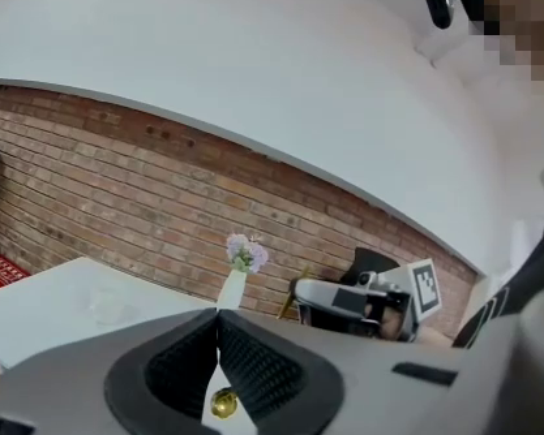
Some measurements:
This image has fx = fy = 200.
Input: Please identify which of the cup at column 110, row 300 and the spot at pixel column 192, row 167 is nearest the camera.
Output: the cup at column 110, row 300
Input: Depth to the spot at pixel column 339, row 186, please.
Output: ~0.949 m
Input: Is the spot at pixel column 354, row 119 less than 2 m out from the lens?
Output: yep
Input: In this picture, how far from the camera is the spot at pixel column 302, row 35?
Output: ~0.776 m
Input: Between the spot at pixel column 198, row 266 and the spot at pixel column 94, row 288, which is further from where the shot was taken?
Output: the spot at pixel column 198, row 266
